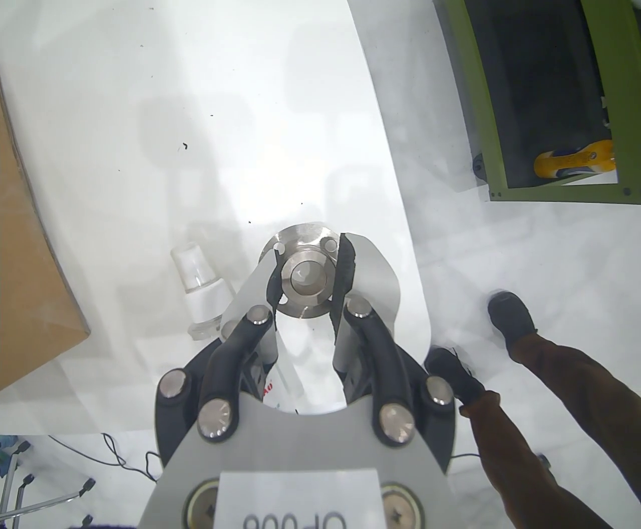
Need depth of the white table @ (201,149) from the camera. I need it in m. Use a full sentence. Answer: The estimated depth of the white table @ (201,149) from the camera is 0.149 meters.
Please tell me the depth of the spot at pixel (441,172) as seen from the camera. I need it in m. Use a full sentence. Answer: Along the camera's viewing axis, the spot at pixel (441,172) is 0.696 meters out.
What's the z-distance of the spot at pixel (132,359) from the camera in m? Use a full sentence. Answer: The spot at pixel (132,359) has a depth from the camera of 0.197 meters.
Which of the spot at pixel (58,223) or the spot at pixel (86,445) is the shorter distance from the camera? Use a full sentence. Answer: Comparing the spot at pixel (58,223) with the spot at pixel (86,445), the nearer to the camera is the spot at pixel (58,223).
